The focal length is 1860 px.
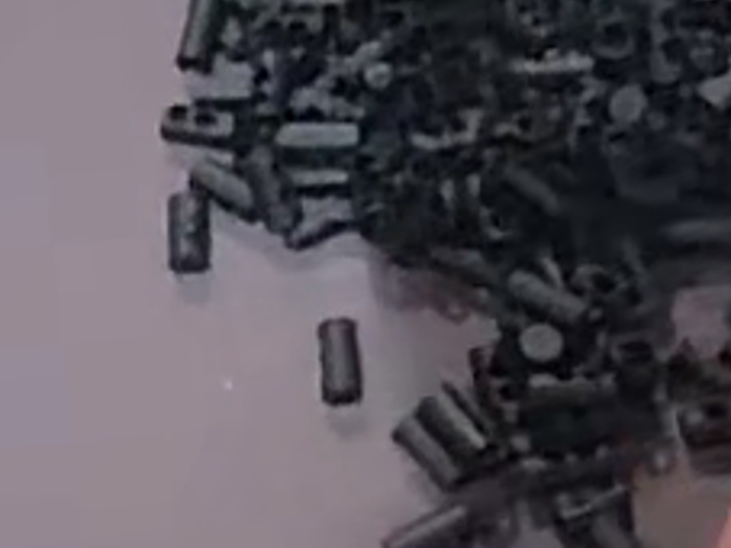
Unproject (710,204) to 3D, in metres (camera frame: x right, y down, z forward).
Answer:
(0.075, -0.015, 0.419)

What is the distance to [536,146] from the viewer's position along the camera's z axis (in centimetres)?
41.9

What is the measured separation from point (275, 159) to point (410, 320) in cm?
4.9

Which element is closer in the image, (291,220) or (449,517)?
(449,517)

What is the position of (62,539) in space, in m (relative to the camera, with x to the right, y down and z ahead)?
(-0.067, 0.058, 0.403)

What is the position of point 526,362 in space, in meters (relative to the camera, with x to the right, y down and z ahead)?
(0.034, 0.019, 0.393)

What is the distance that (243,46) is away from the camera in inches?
17.61

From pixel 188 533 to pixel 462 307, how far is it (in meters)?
0.078

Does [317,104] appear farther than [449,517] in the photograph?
Yes

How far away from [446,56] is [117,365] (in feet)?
0.333

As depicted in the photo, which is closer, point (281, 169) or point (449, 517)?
point (449, 517)

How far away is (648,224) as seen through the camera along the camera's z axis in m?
0.417

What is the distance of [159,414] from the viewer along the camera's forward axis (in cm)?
41.3

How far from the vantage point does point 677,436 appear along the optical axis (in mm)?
398

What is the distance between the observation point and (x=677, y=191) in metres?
0.419

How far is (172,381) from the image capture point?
1.361 feet

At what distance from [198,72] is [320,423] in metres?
0.099

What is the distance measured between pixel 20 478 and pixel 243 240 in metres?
0.075

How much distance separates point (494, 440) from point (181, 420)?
7.0cm

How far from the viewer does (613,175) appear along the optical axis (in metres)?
0.418

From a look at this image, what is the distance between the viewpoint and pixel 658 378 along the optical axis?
40.2 cm
